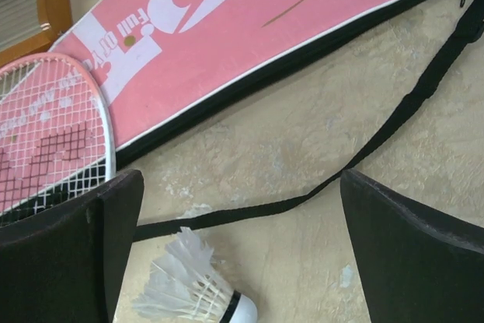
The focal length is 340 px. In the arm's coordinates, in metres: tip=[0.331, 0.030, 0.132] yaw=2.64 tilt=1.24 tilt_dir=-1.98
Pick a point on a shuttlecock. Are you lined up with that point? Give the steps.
Shuttlecock: pixel (189, 292)
Going straight down, the gripper lands at: (286, 211)
Error right in the image ≈ -0.059 m
Error up in the image ≈ -0.055 m
Image right, in the arm's axes = (cos(yaw), sin(yaw)) = (cos(2.64), sin(2.64)) = (-0.877, 0.481)
Image up, in the arm's axes = (-sin(yaw), cos(yaw)) = (-0.481, -0.877)
Move = error right × image right + error up × image up = -0.059 × (-0.877, 0.481) + (-0.055) × (-0.481, -0.877) = (0.078, 0.020) m
Goal = tip + move = (0.331, 0.030) + (0.078, 0.020) = (0.409, 0.050) m
Distance to move = √(0.078² + 0.020²) = 0.081 m
Lined up (within 0.02 m)? 0.081 ≥ 0.02, so no
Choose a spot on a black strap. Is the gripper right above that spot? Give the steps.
Black strap: pixel (470, 26)
Going straight down, the gripper lands at: (286, 211)
Error right in the image ≈ 0.151 m
Error up in the image ≈ 0.136 m
Image right, in the arm's axes = (cos(yaw), sin(yaw)) = (cos(2.64), sin(2.64)) = (-0.877, 0.481)
Image up, in the arm's axes = (-sin(yaw), cos(yaw)) = (-0.481, -0.877)
Move = error right × image right + error up × image up = 0.151 × (-0.877, 0.481) + 0.136 × (-0.481, -0.877) = (-0.198, -0.047) m
Goal = tip + move = (0.331, 0.030) + (-0.198, -0.047) = (0.133, -0.017) m
Distance to move = √((-0.198)² + (-0.047)²) = 0.204 m
Lined up (within 0.02 m)? 0.204 ≥ 0.02, so no
